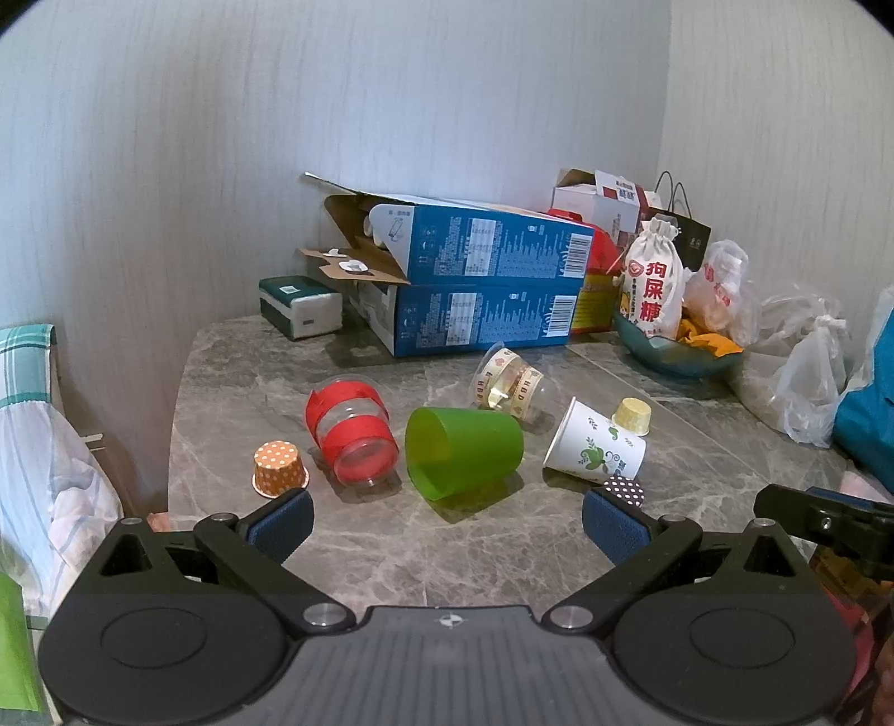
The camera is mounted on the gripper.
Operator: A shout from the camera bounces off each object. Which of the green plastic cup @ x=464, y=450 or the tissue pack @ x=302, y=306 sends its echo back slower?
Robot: The tissue pack.
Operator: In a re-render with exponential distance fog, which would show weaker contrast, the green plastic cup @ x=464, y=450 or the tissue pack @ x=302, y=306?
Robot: The tissue pack.
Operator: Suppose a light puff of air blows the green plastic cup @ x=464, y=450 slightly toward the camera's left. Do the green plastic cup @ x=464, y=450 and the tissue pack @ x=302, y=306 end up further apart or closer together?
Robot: Closer together.
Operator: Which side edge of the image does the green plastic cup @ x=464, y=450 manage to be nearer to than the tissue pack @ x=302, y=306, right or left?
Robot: Right.
